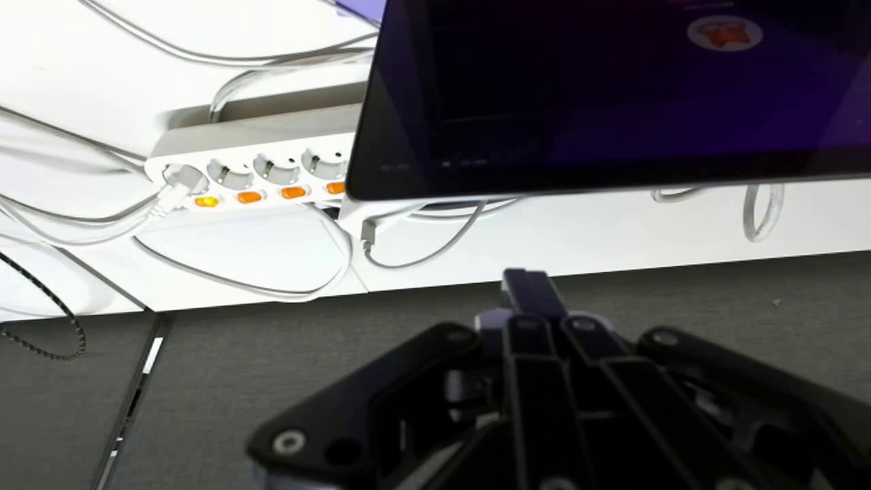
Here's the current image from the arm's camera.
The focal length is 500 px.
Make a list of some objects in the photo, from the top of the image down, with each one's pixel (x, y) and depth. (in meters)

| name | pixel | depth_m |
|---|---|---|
| white cable | [273, 62] | 0.375 |
| white cable | [236, 84] | 0.389 |
| black monitor | [463, 97] | 0.194 |
| white power strip | [301, 156] | 0.395 |
| white power plug | [183, 181] | 0.403 |
| white cable | [180, 184] | 0.401 |
| white cable | [659, 196] | 0.491 |
| white cable | [342, 239] | 0.554 |

